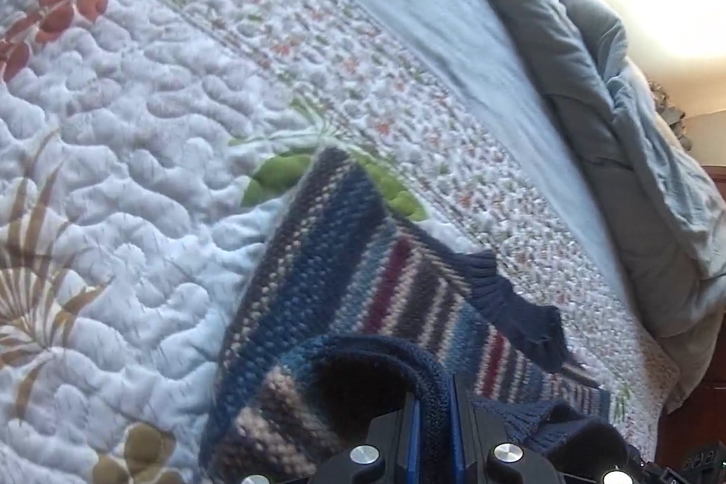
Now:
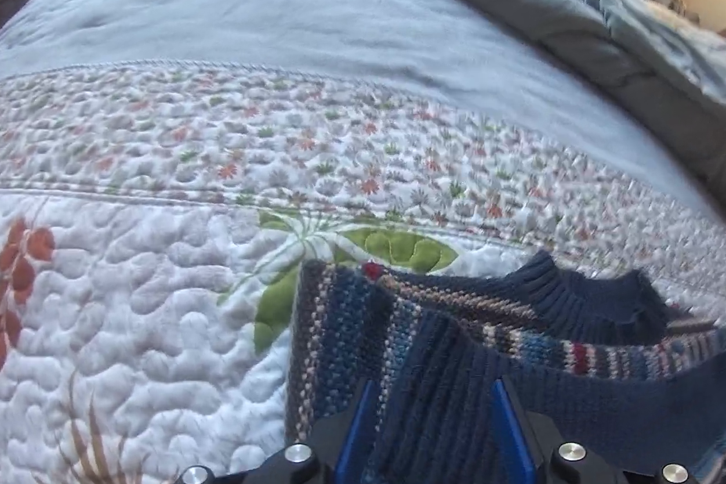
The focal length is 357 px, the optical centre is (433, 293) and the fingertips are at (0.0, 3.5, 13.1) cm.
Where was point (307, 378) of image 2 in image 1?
[290, 249]
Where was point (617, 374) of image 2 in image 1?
[520, 375]
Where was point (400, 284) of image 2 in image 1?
[386, 212]
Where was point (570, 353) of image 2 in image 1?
[492, 335]
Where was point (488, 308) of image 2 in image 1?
[440, 269]
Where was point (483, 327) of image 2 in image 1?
[438, 278]
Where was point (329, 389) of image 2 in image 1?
[307, 267]
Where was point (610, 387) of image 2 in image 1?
[513, 384]
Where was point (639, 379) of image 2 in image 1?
[535, 390]
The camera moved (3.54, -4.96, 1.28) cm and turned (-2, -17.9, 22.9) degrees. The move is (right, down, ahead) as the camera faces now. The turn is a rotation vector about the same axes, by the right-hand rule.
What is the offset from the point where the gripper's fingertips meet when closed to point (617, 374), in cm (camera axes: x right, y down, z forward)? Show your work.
In image 1: (520, 375)
Lens distortion: too large to triangulate
Estimated depth ≈ 22.8 cm
Right of the camera ≈ 13.2 cm
Down from the camera ≈ 5.8 cm
Offset = (right, down, depth) - fingertips = (13.2, 5.8, 22.8) - (0.0, 3.5, 13.1) = (13.2, 2.3, 9.7) cm
Between the fingers? no
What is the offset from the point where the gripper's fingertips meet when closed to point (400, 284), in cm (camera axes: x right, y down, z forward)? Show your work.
In image 1: (386, 212)
Lens distortion: small
Without the rotation = (386, 212) rotated by (2, 17.9, -22.9) degrees = (465, 202)
Shift in y = 202 - 284 = -82 px
Pixels from centre = 202 - 293 = -91 px
Depth = (focal length · move down - pixels from centre · move ahead) / shift = (357 · (-4.96) - (-91) · 1.28) / (-82) = (-1770.72 - (-116.48)) / (-82) = -1654.24 / (-82) = 20.2 cm
Right of the camera = (x - centre x) · depth / focal length = (400 - 433) · 20.2 / 357 = -1.9 cm
Down from the camera = (y - centre y) · depth / focal length = (284 - 293) · 20.2 / 357 = -0.5 cm
Offset = (right, down, depth) - fingertips = (-1.9, -0.5, 20.2) - (0.0, 3.5, 13.1) = (-1.9, -4.0, 7.1) cm
Between the fingers? no
